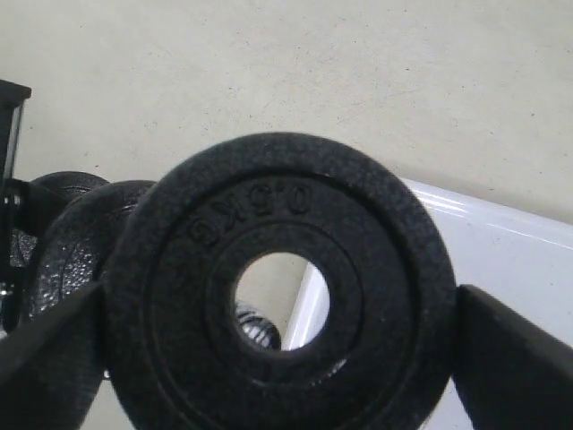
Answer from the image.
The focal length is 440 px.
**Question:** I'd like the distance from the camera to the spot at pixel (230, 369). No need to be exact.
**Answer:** Around 107 millimetres.

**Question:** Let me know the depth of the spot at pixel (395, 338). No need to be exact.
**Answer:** Around 108 millimetres.

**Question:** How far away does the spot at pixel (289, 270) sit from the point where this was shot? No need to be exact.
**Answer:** Around 366 millimetres.

